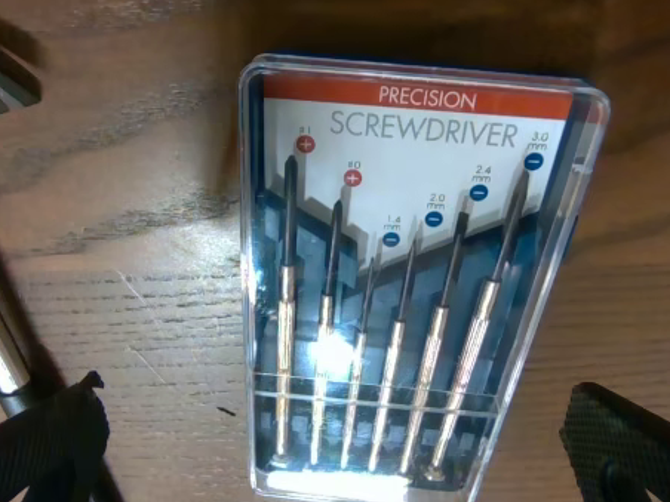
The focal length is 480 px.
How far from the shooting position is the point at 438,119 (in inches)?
4.04

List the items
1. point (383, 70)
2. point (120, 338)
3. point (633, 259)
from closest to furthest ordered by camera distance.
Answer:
point (383, 70) < point (633, 259) < point (120, 338)

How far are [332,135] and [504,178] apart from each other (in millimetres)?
40

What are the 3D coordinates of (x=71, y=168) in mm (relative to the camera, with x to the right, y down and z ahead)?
(-65, -21, 118)

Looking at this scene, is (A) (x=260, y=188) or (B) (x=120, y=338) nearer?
(A) (x=260, y=188)

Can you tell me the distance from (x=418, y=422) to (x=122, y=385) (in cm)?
9.5

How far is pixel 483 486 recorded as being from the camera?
0.171 m

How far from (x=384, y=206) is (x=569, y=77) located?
4.8 centimetres

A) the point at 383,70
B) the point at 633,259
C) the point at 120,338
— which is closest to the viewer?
the point at 383,70

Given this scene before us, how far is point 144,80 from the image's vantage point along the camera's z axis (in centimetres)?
10.6

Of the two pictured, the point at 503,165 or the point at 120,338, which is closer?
the point at 503,165

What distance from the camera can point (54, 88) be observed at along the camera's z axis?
108mm

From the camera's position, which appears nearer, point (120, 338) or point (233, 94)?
point (233, 94)

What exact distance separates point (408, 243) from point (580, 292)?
0.164 feet

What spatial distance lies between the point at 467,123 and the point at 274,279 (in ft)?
0.191

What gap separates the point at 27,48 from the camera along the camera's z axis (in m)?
0.104

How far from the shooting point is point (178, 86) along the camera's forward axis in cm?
10.6

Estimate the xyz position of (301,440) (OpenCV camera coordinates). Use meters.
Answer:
(-0.010, 0.059, 0.149)

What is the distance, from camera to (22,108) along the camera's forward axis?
0.364 ft

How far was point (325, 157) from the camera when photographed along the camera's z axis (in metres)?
0.108

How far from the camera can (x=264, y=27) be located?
9.9cm

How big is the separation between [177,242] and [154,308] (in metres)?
0.025

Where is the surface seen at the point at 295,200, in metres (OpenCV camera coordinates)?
(-0.009, -0.012, 0.112)
